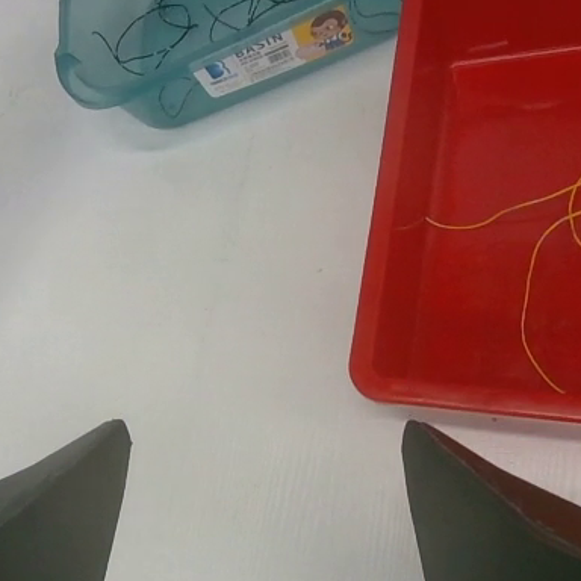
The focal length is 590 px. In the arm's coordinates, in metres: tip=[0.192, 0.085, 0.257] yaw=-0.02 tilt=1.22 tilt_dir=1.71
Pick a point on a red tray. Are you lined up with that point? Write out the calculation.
Red tray: at (518, 86)
Where the gripper would land, going straight down: (425, 502)
Gap right in the image ≈ 0.088 m
Gap up in the image ≈ 0.283 m
Image right, in the arm's axes = (cos(yaw), sin(yaw)) = (cos(-0.02), sin(-0.02)) = (1.000, -0.020)
Image up, in the arm's axes = (-sin(yaw), cos(yaw)) = (0.020, 1.000)
Move = gap right × image right + gap up × image up = 0.088 × (1.000, -0.020) + 0.283 × (0.020, 1.000) = (0.094, 0.281) m
New position = tip + move = (0.192, 0.085) + (0.094, 0.281) = (0.286, 0.366) m
Length of the move = √(0.094² + 0.281²) = 0.296 m
Lined up (within 0.02 m)? 0.296 ≥ 0.02, so no
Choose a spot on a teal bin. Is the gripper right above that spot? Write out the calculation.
Teal bin: at (206, 71)
Where the gripper would land, going straight down: (425, 502)
Gap right in the image ≈ -0.134 m
Gap up in the image ≈ 0.332 m
Image right, in the arm's axes = (cos(yaw), sin(yaw)) = (cos(-0.02), sin(-0.02)) = (1.000, -0.020)
Image up, in the arm's axes = (-sin(yaw), cos(yaw)) = (0.020, 1.000)
Move = gap right × image right + gap up × image up = -0.134 × (1.000, -0.020) + 0.332 × (0.020, 1.000) = (-0.127, 0.335) m
New position = tip + move = (0.192, 0.085) + (-0.127, 0.335) = (0.065, 0.420) m
Length of the move = √((-0.127)² + 0.335²) = 0.358 m
Lined up (within 0.02 m)? 0.358 ≥ 0.02, so no
